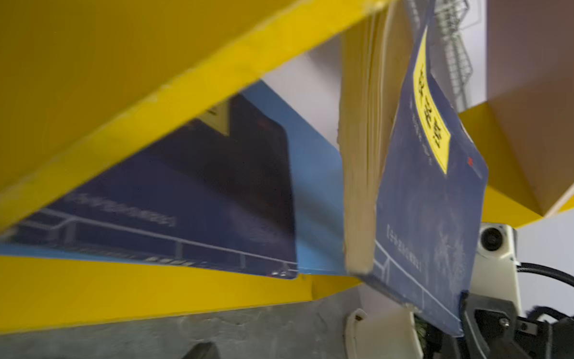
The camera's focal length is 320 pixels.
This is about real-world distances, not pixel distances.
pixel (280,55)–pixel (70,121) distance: 58 mm
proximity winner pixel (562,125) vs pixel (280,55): pixel (280,55)
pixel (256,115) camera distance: 293 mm
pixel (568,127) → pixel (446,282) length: 174 mm
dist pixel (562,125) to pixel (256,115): 267 mm
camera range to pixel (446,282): 184 mm
